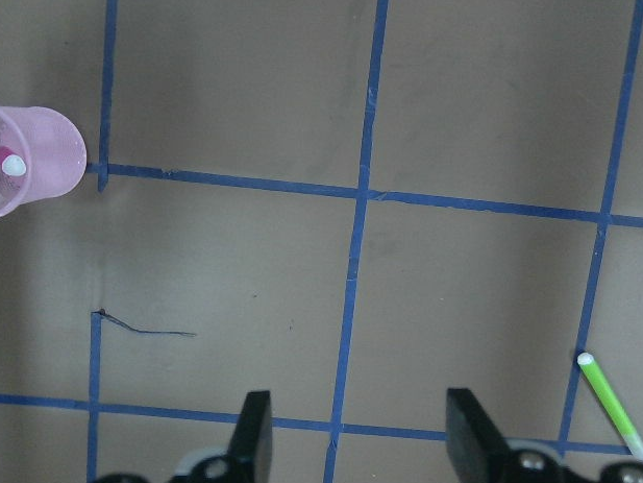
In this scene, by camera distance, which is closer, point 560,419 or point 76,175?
point 76,175

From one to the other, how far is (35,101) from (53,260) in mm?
150

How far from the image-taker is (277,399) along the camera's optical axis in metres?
0.495

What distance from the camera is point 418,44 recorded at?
445 mm

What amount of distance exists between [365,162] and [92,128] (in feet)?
0.846

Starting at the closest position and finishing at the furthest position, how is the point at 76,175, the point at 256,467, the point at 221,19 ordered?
the point at 256,467
the point at 76,175
the point at 221,19

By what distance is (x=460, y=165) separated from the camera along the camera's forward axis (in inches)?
18.22

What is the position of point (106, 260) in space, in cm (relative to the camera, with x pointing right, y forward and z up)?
(-20.9, 47.1, -1.8)

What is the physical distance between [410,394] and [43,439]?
0.381 meters

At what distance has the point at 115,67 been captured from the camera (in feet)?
1.456

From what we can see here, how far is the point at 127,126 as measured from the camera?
1.483 ft

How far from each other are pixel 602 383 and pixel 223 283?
391 millimetres

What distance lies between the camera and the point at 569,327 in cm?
48.8

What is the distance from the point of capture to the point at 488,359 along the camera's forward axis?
1.615 ft

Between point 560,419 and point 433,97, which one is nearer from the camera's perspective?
point 433,97

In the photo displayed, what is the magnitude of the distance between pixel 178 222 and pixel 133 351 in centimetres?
13.9

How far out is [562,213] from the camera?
47.1 cm

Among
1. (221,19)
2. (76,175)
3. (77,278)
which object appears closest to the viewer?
(76,175)

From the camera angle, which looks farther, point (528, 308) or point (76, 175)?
point (528, 308)

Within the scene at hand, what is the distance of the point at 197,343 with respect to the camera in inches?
19.10

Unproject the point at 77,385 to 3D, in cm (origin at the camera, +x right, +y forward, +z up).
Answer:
(-24.7, 48.9, -14.6)

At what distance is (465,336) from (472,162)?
0.569ft

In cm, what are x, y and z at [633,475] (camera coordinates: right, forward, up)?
(6.4, 9.9, -4.8)
